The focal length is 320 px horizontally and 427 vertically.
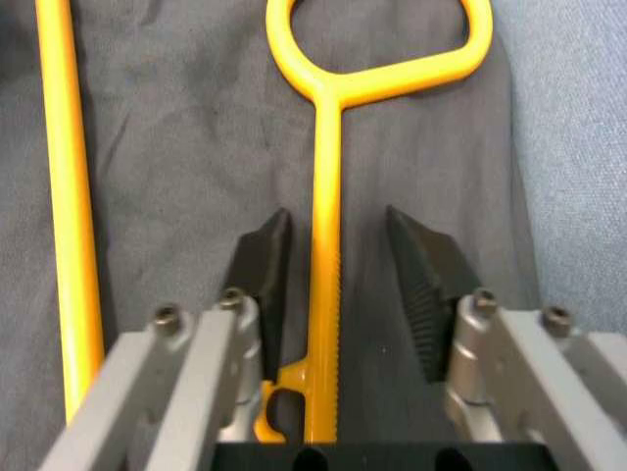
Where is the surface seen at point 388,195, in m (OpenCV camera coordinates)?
(0.037, -0.015, 0.151)

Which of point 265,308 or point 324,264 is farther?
point 324,264

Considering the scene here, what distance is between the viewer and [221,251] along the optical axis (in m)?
0.13

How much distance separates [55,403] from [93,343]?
0.074 ft

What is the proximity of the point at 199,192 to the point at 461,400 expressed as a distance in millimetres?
113

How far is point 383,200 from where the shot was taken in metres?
0.15

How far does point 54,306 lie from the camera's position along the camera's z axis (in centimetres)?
11.8

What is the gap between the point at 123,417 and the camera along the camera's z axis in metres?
0.06

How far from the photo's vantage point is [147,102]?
0.444 ft

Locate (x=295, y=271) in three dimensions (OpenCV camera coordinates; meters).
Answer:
(-0.007, 0.011, 0.140)

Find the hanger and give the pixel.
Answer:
(324, 147)

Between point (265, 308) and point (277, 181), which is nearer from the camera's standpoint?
point (265, 308)

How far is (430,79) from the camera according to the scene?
154mm

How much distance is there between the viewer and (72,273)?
0.373ft

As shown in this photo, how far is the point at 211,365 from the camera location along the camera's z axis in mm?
68

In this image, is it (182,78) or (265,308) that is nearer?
(265,308)

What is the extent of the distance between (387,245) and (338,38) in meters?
0.08
